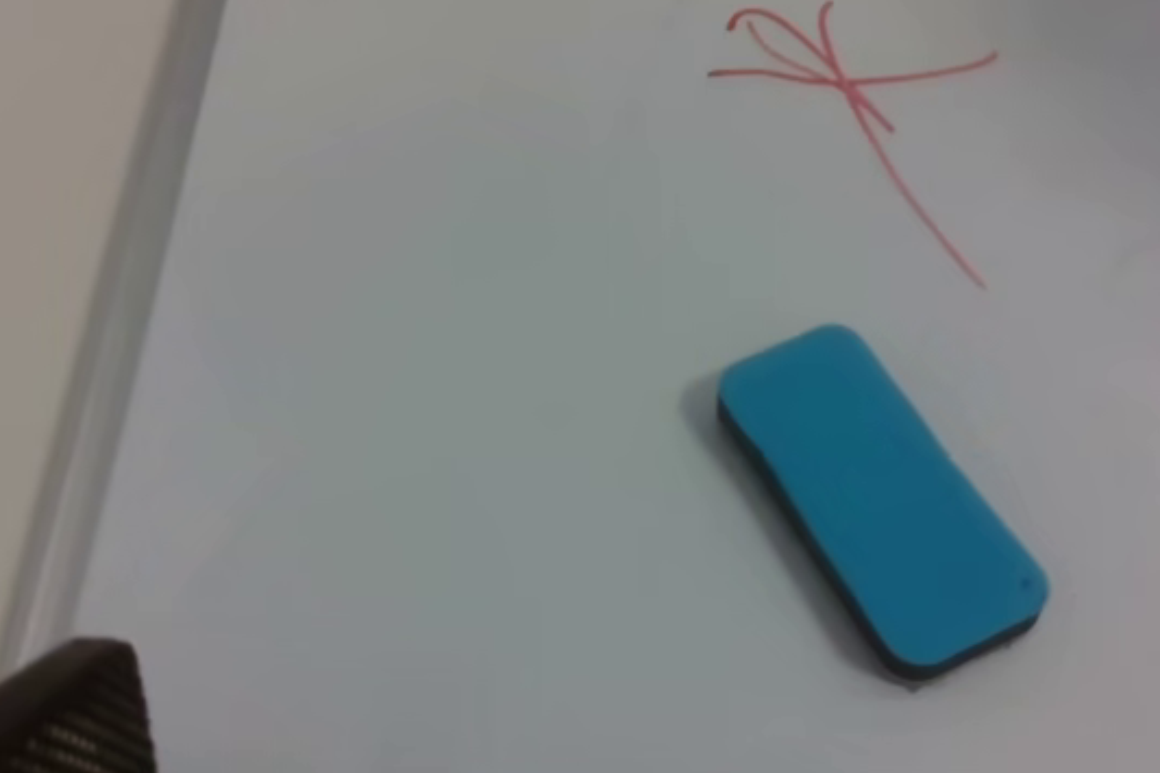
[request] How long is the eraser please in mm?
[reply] I'd put the eraser at 104mm.
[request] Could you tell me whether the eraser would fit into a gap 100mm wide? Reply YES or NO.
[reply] YES
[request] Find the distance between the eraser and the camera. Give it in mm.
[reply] 370mm or so.
